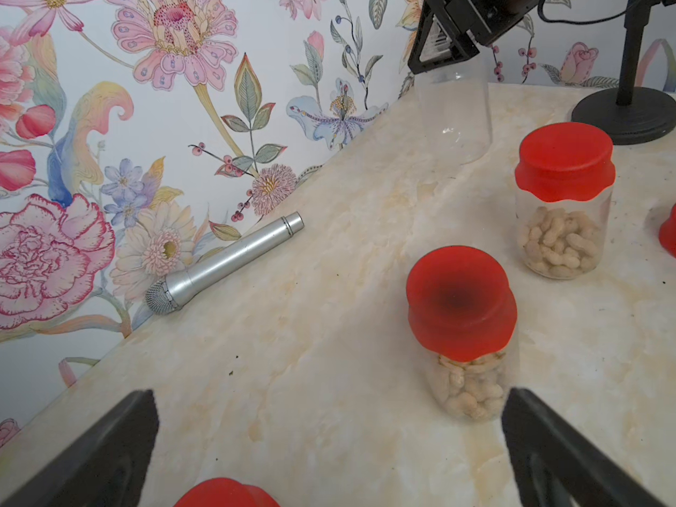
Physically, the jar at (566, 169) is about 13.6 centimeters in length.
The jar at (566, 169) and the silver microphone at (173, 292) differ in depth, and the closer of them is the jar.
